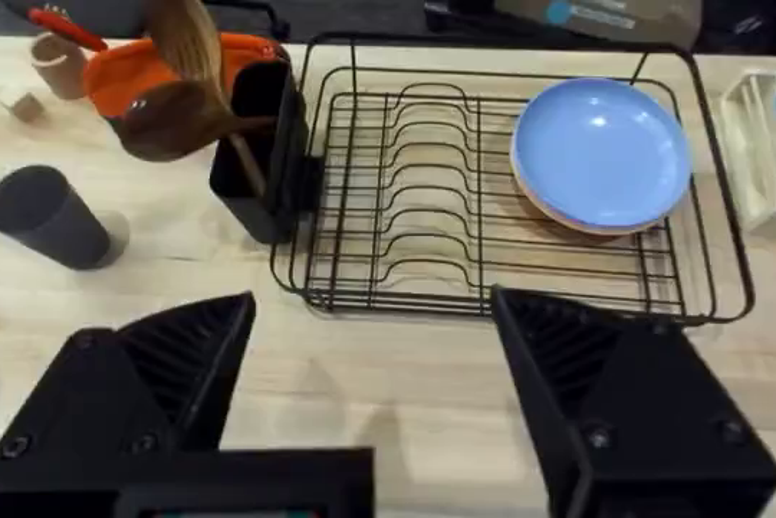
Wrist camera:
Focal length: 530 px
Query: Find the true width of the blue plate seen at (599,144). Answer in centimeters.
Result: Approx. 17.4 centimeters
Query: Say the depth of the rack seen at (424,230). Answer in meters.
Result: Approx. 0.563 meters
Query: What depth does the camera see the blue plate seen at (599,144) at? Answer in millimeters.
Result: Approx. 562 millimeters
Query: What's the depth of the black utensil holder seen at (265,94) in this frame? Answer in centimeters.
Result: Approx. 53.8 centimeters
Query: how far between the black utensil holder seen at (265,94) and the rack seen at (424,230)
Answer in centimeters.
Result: Approx. 21.8 centimeters
